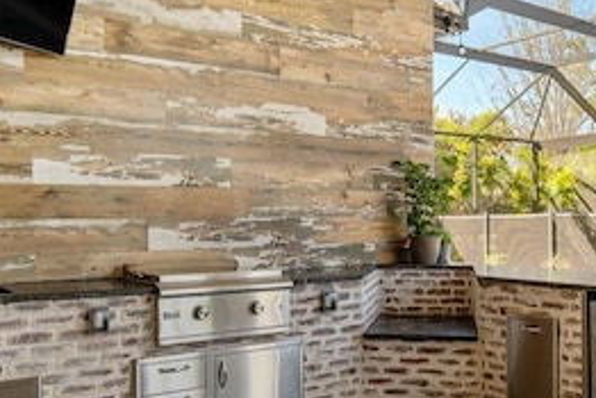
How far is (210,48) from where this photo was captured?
4.44 metres

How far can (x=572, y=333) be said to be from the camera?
358cm

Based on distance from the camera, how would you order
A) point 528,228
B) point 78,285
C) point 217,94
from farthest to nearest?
point 528,228 > point 217,94 > point 78,285

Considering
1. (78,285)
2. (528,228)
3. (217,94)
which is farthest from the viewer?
(528,228)

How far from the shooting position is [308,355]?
4144mm

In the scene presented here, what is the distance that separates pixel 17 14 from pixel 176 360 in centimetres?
191

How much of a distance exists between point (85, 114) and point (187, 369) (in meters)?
1.54

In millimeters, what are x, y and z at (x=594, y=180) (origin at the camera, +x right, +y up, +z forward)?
(4654, 272, 10327)

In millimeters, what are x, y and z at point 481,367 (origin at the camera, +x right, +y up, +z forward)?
(1168, -1073, 4181)

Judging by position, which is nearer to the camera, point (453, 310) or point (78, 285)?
point (78, 285)

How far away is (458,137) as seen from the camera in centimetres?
957

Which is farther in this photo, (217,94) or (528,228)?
(528,228)

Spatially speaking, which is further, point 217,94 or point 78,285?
point 217,94

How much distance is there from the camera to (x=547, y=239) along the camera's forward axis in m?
8.28

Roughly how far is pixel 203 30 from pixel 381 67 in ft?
4.67

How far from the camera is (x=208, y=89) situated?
441 cm

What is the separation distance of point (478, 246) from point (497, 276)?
4777 mm

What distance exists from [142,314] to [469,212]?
710 centimetres

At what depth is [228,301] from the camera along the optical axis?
3.79 m

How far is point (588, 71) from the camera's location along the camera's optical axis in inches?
365

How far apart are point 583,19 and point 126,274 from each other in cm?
593

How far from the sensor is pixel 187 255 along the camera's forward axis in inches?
168

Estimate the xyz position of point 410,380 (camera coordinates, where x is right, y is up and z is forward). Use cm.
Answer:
(74, -118, 430)
